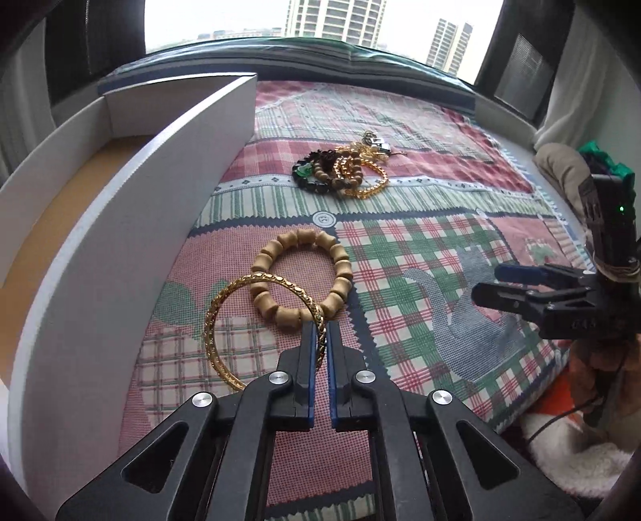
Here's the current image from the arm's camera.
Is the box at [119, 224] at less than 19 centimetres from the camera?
yes
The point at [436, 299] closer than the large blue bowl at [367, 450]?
I can't spot any large blue bowl.
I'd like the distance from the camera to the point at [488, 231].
28.2 centimetres
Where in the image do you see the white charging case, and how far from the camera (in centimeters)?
I can't see the white charging case here.
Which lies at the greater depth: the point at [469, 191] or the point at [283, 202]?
the point at [469, 191]
